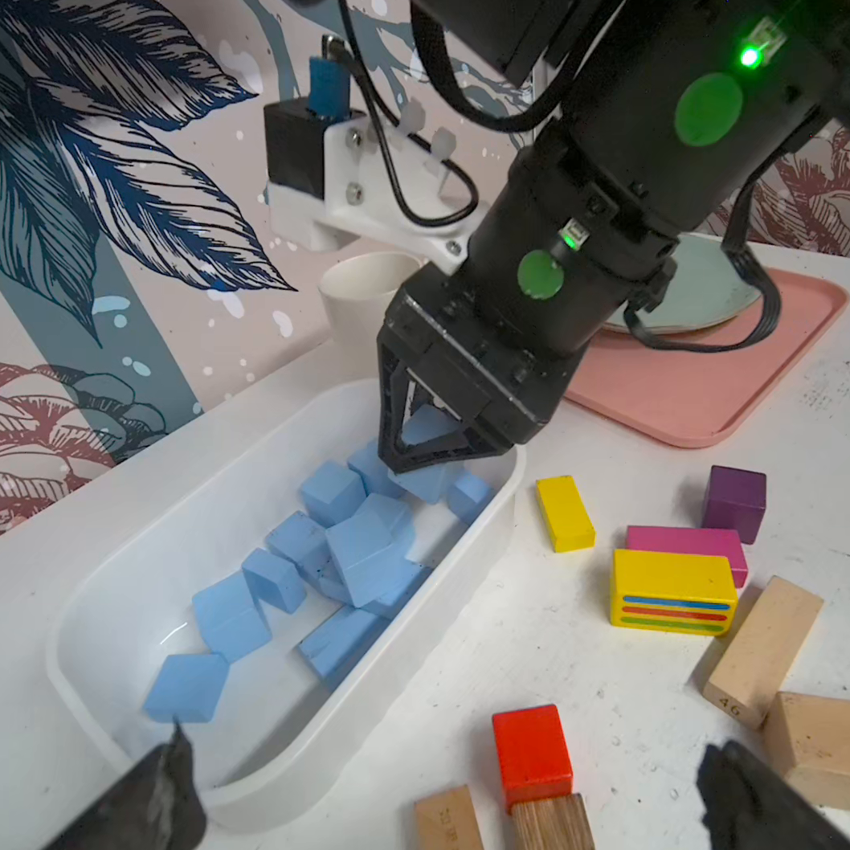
(1) To reach the purple block near <737, 490> starting at the red cube near <529, 734>, which would be the wrong way to move in the image, left or right?
Solution: Left
(2) Tap the red cube near <529, 734> on its side nearest the blue block near <191, 677>. Does it scoot right or left as the camera sees it?
Solution: Right
(3) If you covered the right half of this photo with your hand, would most of the white tray near <255, 787> still be visible?
Solution: Yes
(4) If a laser pointer held at the purple block near <737, 490> put its dot on the blue block near <191, 677>, in which direction across the image was it shining, left or right?
Solution: Left
